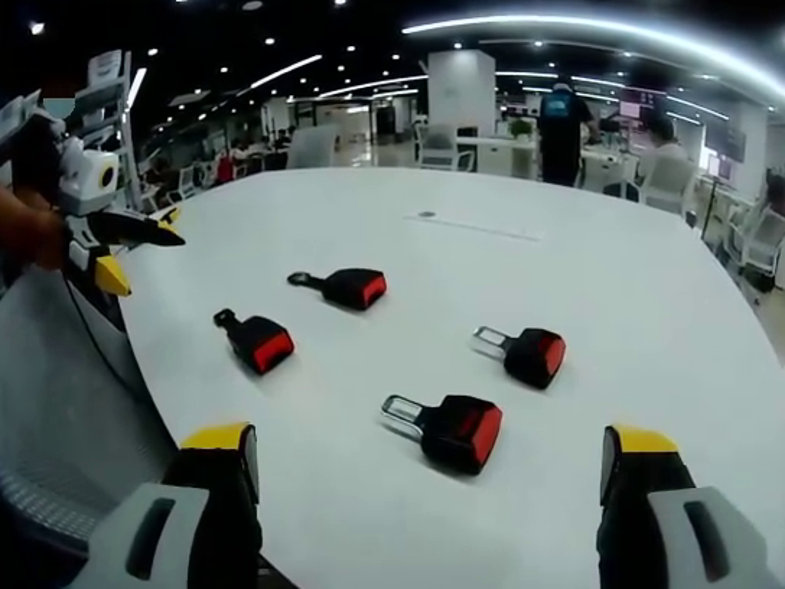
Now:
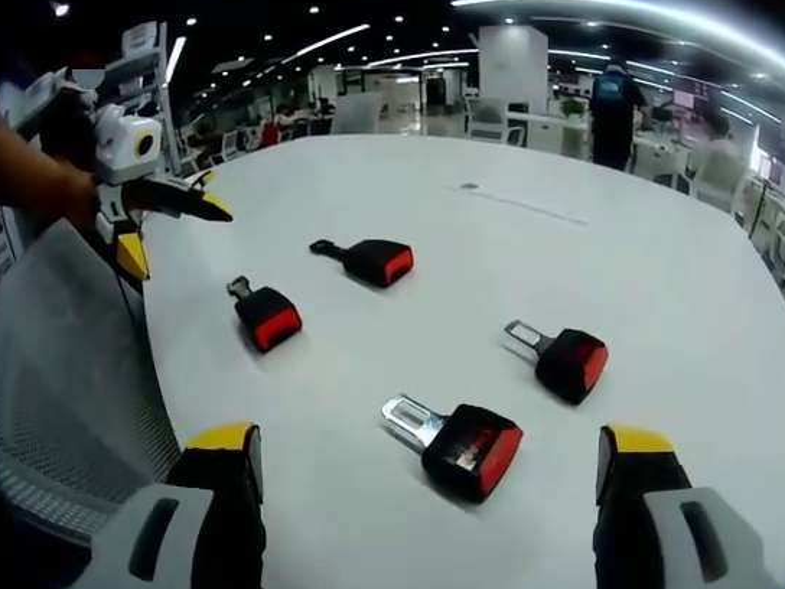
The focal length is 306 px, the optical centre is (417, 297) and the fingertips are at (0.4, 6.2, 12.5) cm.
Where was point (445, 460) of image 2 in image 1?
[443, 439]
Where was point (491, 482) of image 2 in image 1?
[483, 453]
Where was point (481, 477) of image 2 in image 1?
[475, 449]
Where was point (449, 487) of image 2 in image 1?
[446, 463]
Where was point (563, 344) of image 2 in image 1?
[525, 341]
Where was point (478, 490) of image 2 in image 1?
[474, 460]
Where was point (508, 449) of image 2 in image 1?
[493, 426]
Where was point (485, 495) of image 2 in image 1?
[480, 465]
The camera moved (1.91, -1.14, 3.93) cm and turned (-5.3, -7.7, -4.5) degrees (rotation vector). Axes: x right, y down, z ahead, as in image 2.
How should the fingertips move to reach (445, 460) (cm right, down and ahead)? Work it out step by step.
In image 1: (443, 439)
Lens distortion: too large to triangulate
Depth by eye ≈ 14.8 cm
Right of the camera ≈ 1.5 cm
Down from the camera ≈ 8.8 cm
From the fingertips = (right, down, depth) - fingertips = (1.5, 8.8, 14.8) - (0.4, 6.2, 12.5) = (1.1, 2.6, 2.3) cm
Between the fingers? no
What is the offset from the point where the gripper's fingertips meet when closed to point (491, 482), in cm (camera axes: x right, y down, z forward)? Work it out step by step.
In image 1: (483, 453)
Lens distortion: too large to triangulate
Depth by eye ≈ 13.9 cm
Right of the camera ≈ 3.9 cm
Down from the camera ≈ 10.0 cm
From the fingertips = (right, down, depth) - fingertips = (3.9, 10.0, 13.9) - (0.4, 6.2, 12.5) = (3.5, 3.8, 1.4) cm
Between the fingers? no
